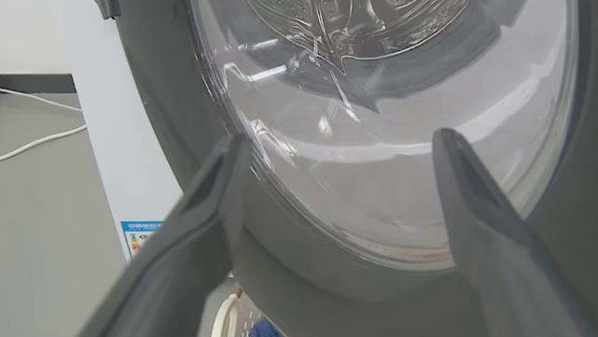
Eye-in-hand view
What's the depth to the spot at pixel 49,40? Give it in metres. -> 1.083 metres.
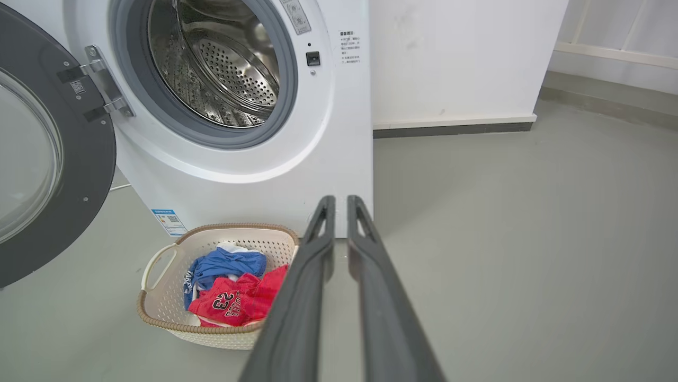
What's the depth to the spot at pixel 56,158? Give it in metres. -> 0.436 metres.
